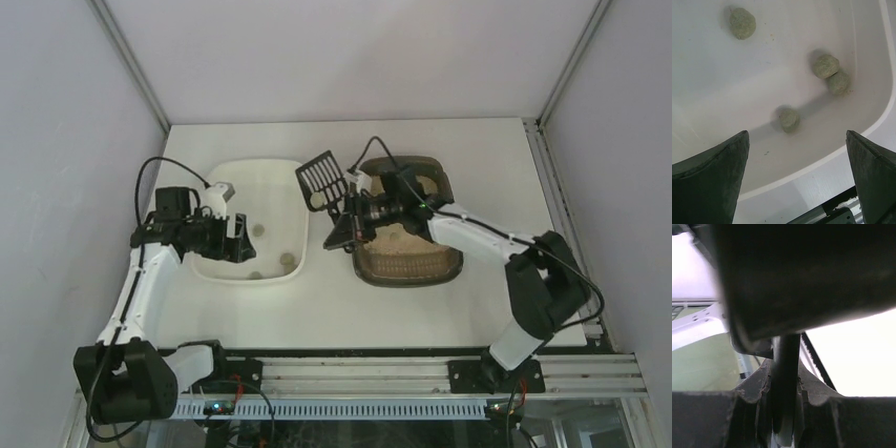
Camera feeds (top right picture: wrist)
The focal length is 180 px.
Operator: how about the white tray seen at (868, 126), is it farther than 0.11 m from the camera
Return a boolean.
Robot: true
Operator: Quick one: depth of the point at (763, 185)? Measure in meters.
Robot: The camera is 0.196 m from the point at (763, 185).
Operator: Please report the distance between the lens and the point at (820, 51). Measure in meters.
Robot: Looks like 0.251 m.
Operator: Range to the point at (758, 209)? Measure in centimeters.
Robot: It's 29.1 cm away.
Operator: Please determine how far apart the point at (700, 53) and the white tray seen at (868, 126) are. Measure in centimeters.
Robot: Just about 22.1 cm.
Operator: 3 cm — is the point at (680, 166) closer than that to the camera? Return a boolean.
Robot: false
